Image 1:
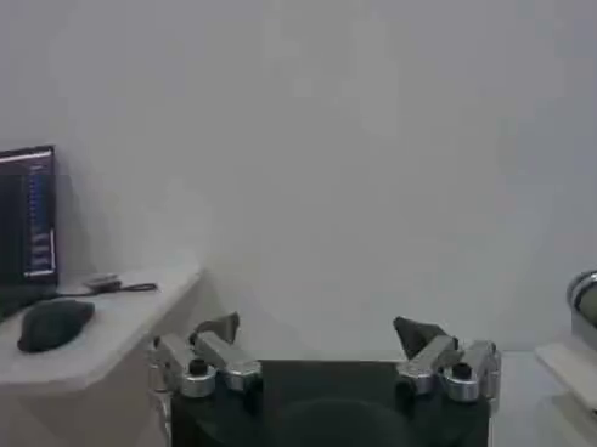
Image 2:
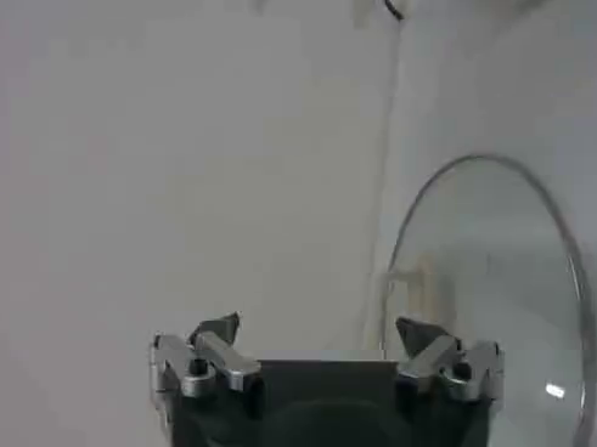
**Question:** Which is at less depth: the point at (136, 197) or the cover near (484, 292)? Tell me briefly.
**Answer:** Looks like the cover near (484, 292).

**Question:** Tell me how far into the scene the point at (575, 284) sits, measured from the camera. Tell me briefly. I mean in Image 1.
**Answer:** About 41.0 centimetres from the camera.

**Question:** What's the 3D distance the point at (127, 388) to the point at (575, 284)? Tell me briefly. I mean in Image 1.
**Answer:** Roughly 81.4 centimetres.

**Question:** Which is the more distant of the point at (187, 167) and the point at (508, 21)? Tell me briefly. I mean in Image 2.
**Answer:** Looks like the point at (187, 167).

